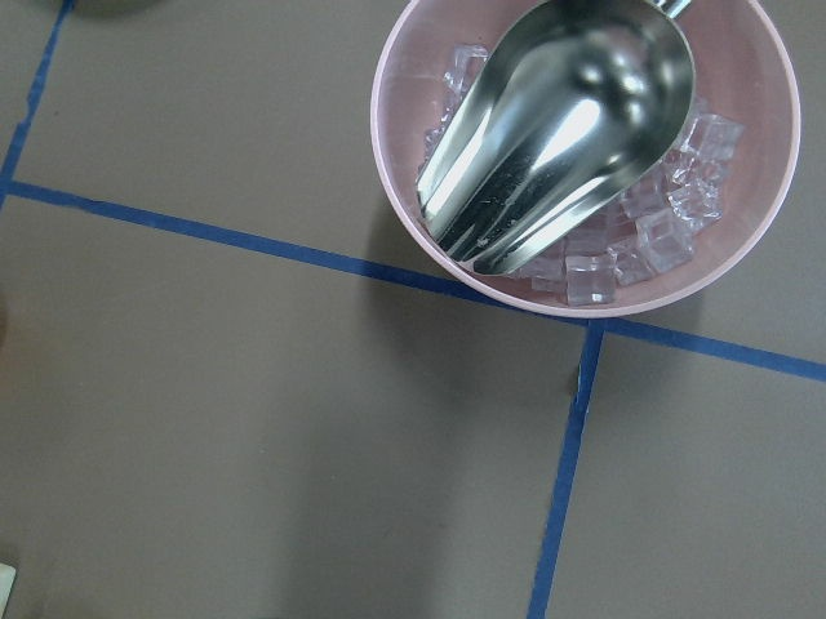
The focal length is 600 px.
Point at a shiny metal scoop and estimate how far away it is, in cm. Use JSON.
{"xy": [577, 102], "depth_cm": 29.8}
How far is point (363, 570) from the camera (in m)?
0.348
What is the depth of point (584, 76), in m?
0.296
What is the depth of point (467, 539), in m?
0.347
